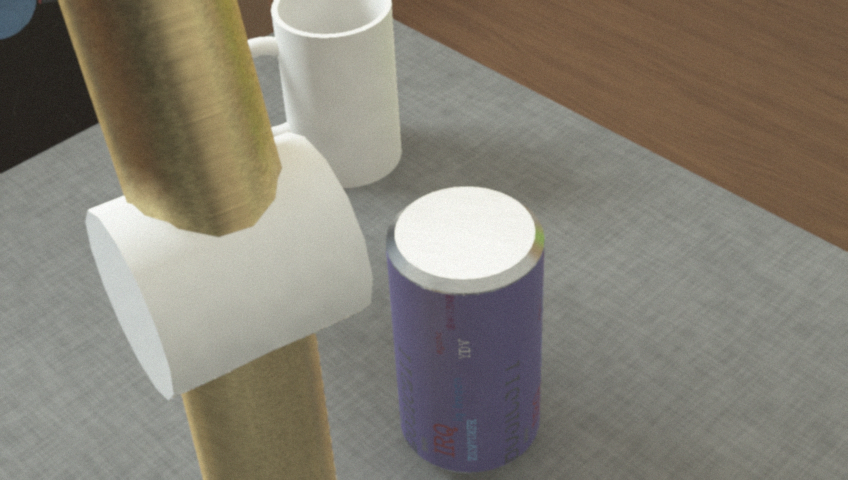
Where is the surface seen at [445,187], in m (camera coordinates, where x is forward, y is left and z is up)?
(0.735, -0.013, 0.031)

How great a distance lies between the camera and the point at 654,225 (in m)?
0.701

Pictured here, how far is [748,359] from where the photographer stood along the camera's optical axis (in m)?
0.623

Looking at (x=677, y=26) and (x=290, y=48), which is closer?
(x=290, y=48)

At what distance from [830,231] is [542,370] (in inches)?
53.35

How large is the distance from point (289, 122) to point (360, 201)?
0.203 ft

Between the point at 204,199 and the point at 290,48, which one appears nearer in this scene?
the point at 204,199

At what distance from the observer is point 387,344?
641 mm

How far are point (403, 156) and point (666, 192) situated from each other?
0.158 meters

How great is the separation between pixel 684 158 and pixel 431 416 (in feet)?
5.007

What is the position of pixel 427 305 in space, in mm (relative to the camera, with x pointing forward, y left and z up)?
(507, -1, -26)

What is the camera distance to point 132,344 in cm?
41.2

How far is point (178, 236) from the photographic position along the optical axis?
1.207 ft

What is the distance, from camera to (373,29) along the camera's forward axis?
678mm

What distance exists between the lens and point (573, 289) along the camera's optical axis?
666 millimetres

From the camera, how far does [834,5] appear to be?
7.650ft

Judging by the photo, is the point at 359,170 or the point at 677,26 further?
the point at 677,26
